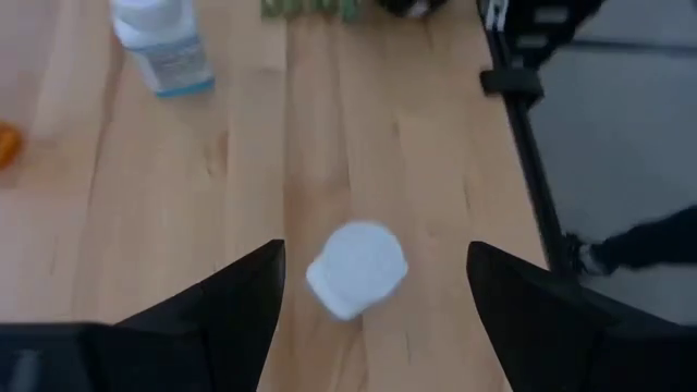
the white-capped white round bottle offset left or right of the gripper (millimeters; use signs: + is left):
+7
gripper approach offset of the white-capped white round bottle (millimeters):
48
